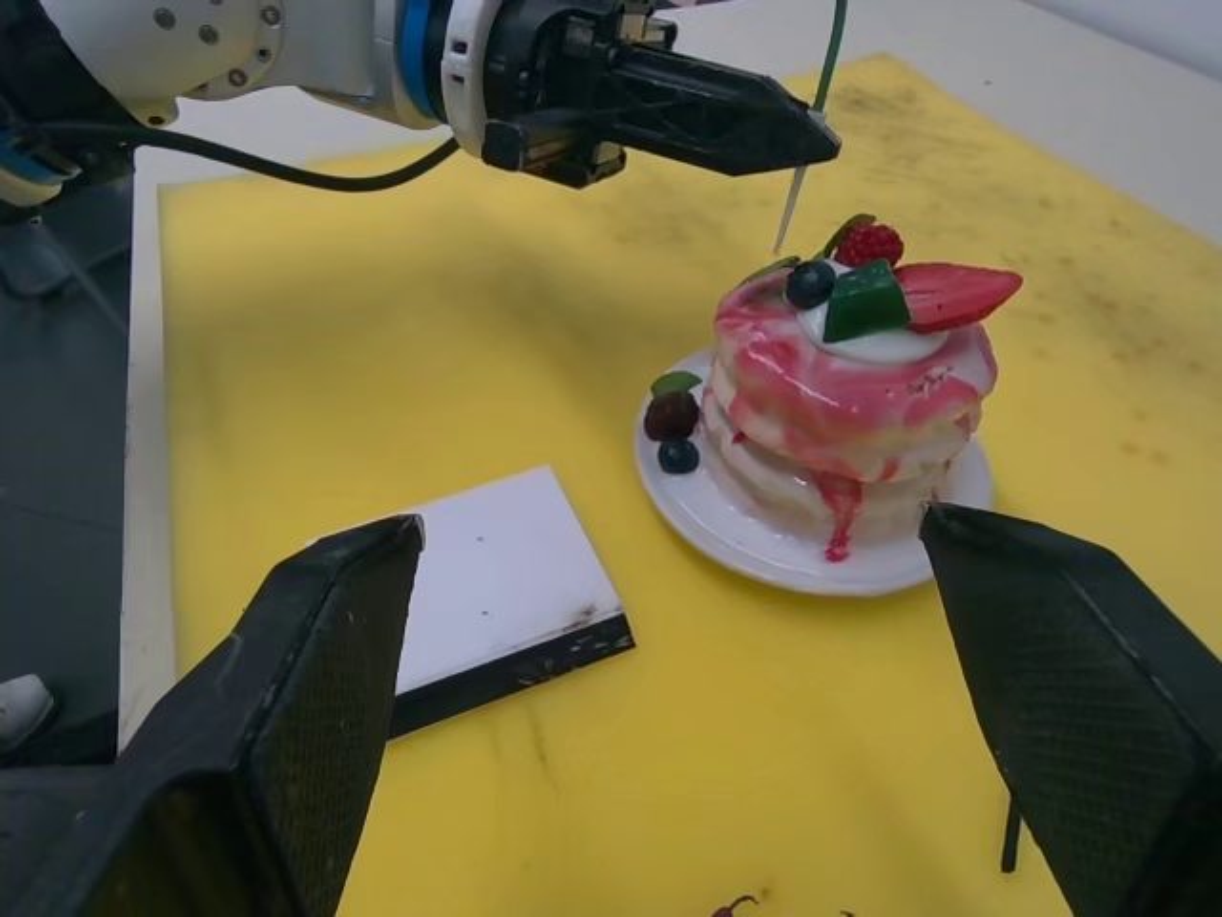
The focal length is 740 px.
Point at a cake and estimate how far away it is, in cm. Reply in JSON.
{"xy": [850, 381], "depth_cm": 20.6}
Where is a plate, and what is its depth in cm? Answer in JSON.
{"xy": [760, 553], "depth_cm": 23.6}
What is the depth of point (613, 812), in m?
0.194
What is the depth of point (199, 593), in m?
0.240
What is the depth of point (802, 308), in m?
0.220
